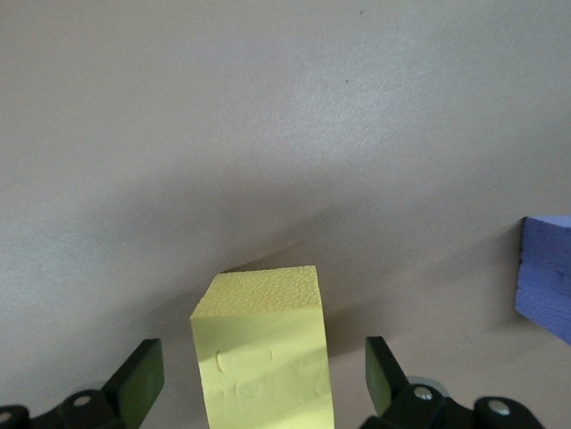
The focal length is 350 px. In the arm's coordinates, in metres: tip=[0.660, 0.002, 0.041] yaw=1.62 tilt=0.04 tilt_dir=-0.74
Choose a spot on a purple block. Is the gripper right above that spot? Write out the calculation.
Purple block: pixel (544, 279)
Spot straight below the gripper: (264, 341)
Error right in the image ≈ 0.148 m
Error up in the image ≈ 0.021 m
Image right, in the arm's axes = (cos(yaw), sin(yaw)) = (cos(1.62), sin(1.62)) = (-0.049, 0.999)
Image up, in the arm's axes = (-sin(yaw), cos(yaw)) = (-0.999, -0.049)
Move = error right * image right + error up * image up = 0.148 * (-0.049, 0.999) + 0.021 * (-0.999, -0.049) = (-0.028, 0.147) m
Target = tip + move = (0.660, 0.002) + (-0.028, 0.147) = (0.632, 0.149) m
Distance to move = sqrt((-0.028)^2 + 0.147^2) = 0.150 m
Lined up (within 0.02 m)? 0.150 >= 0.02, so no
